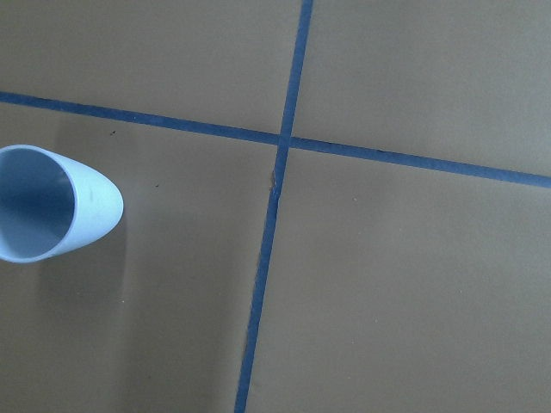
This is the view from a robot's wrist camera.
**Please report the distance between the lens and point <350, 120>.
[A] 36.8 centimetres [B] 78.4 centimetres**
A

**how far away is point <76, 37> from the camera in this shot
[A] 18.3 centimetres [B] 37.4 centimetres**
B

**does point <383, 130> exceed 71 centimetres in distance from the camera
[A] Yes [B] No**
B

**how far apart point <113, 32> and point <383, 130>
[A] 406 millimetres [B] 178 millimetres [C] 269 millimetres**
C

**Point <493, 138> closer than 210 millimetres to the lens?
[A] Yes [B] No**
B

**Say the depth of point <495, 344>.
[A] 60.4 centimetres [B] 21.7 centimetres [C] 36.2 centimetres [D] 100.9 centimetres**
C

